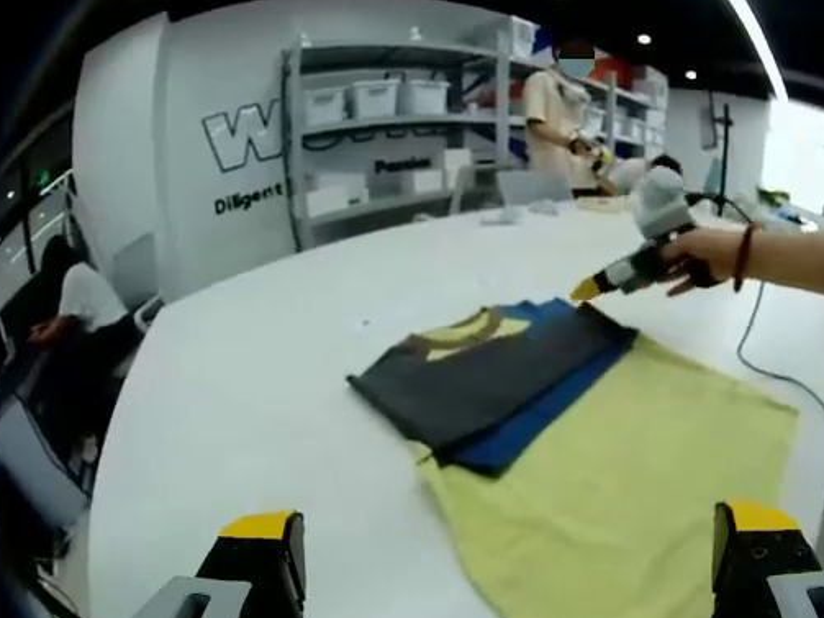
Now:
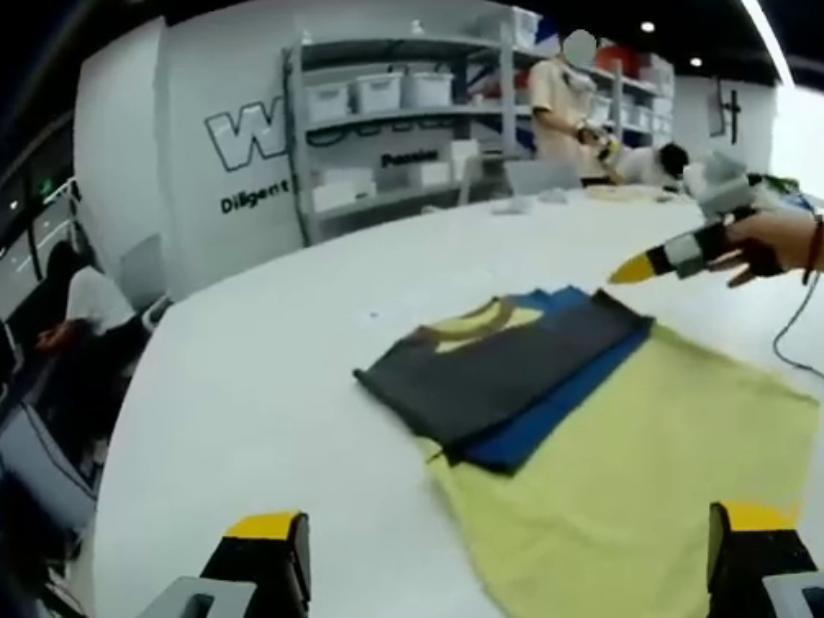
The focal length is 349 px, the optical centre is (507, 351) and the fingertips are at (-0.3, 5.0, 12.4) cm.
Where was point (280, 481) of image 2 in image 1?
[274, 482]
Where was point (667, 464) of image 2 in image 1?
[647, 469]
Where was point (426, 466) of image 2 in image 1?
[416, 468]
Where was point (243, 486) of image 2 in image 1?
[238, 487]
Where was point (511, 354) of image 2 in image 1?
[498, 363]
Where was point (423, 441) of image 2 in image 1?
[413, 444]
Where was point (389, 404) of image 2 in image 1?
[381, 409]
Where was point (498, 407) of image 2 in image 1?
[486, 413]
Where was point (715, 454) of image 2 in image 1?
[694, 461]
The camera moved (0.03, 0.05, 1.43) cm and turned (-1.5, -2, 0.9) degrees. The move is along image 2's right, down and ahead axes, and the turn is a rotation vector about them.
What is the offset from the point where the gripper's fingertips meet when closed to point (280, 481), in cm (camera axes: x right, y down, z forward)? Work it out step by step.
In image 1: (274, 482)
Lens distortion: too large to triangulate
Depth by eye ≈ 23.5 cm
Right of the camera ≈ -19.2 cm
Down from the camera ≈ 11.0 cm
Offset = (right, down, depth) - fingertips = (-19.2, 11.0, 23.5) - (-0.3, 5.0, 12.4) = (-18.9, 6.0, 11.1) cm
If I closed now, would that point be between the fingertips? no
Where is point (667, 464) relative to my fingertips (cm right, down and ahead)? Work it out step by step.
In image 1: (647, 469)
Lens distortion: too large to triangulate
Depth by eye ≈ 24.6 cm
Right of the camera ≈ 12.8 cm
Down from the camera ≈ 9.0 cm
Offset = (right, down, depth) - fingertips = (12.8, 9.0, 24.6) - (-0.3, 5.0, 12.4) = (13.1, 4.0, 12.2) cm
If I closed now, would that point be between the fingertips? no
